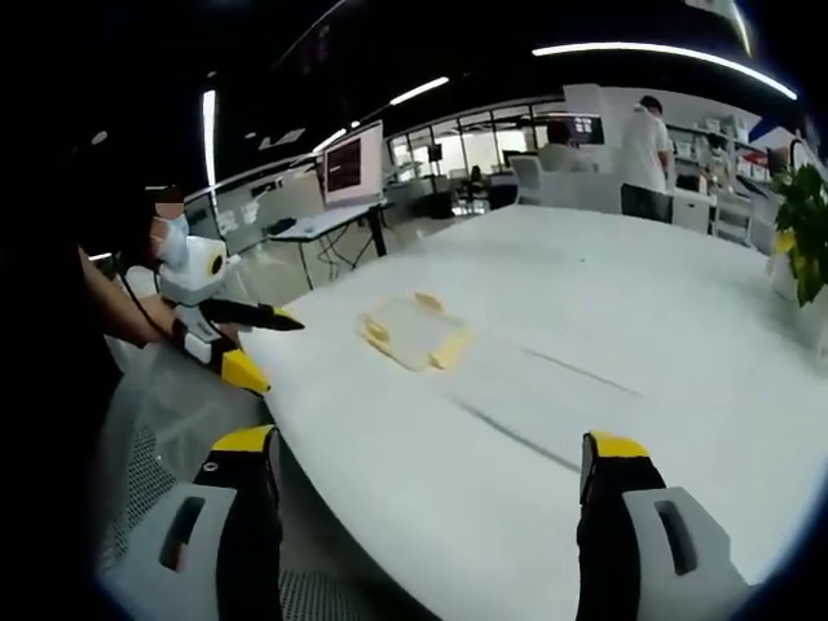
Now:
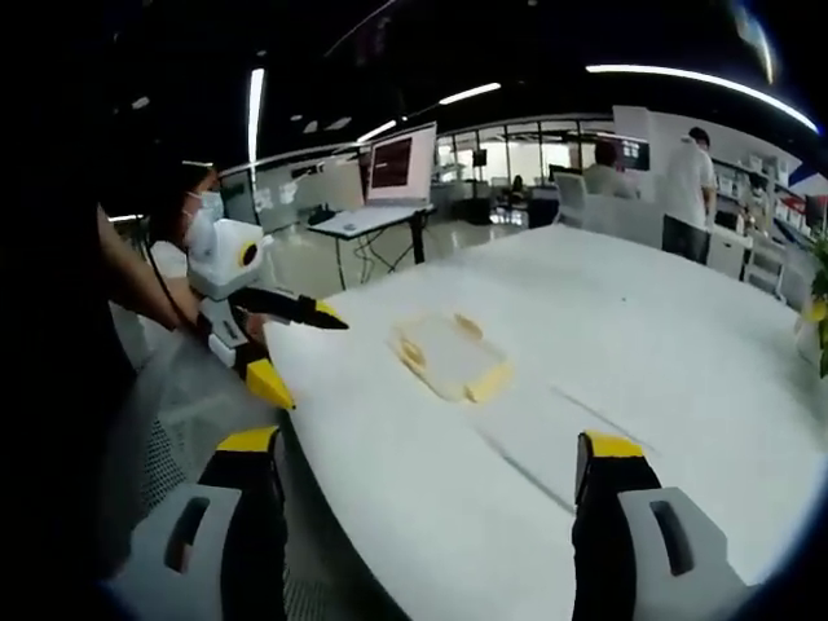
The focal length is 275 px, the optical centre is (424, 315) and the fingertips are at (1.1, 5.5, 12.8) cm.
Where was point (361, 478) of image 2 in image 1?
[341, 455]
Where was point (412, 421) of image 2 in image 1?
[382, 394]
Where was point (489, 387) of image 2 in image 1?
[453, 353]
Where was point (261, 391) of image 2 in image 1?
[238, 377]
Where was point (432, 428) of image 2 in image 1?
[402, 398]
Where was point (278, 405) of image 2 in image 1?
[253, 388]
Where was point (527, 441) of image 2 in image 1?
[498, 399]
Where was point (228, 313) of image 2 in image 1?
[201, 317]
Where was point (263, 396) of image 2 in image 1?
[239, 382]
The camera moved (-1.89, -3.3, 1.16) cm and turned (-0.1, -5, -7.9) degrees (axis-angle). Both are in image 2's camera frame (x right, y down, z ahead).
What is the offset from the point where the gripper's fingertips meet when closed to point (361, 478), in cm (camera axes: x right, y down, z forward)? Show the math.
In image 1: (341, 455)
Lens distortion: too large to triangulate
Depth by eye ≈ 22.5 cm
Right of the camera ≈ -6.0 cm
Down from the camera ≈ 15.6 cm
From the fingertips = (right, down, depth) - fingertips = (-6.0, 15.6, 22.5) - (1.1, 5.5, 12.8) = (-7.1, 10.1, 9.7) cm
Between the fingers? no
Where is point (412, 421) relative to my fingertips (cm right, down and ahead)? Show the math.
In image 1: (382, 394)
Lens distortion: too large to triangulate
Depth by eye ≈ 28.5 cm
Right of the camera ≈ -1.4 cm
Down from the camera ≈ 11.6 cm
From the fingertips = (right, down, depth) - fingertips = (-1.4, 11.6, 28.5) - (1.1, 5.5, 12.8) = (-2.5, 6.1, 15.7) cm
Between the fingers? no
